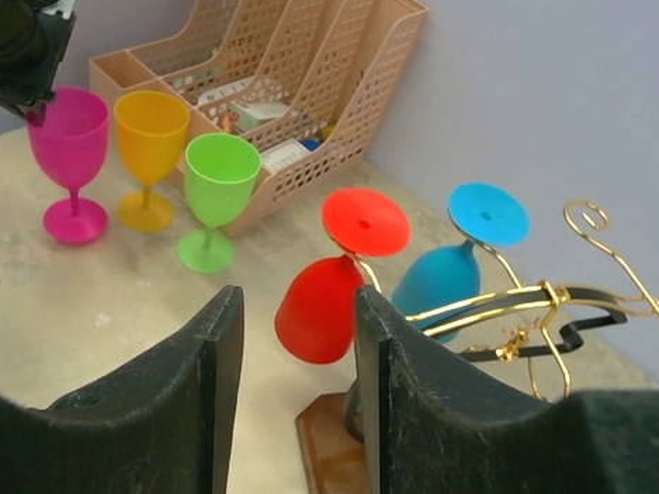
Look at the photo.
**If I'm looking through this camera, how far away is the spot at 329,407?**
Around 61.6 cm

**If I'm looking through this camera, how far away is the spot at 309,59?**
Around 91.3 cm

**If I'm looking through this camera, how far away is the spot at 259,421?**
Around 59.5 cm

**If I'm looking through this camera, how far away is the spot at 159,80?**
Around 78.6 cm

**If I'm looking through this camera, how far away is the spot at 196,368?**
Around 9.0 cm

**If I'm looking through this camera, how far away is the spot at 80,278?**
Around 64.3 cm

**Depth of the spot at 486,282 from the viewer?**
Around 83.8 cm

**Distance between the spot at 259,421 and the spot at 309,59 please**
Around 59.5 cm

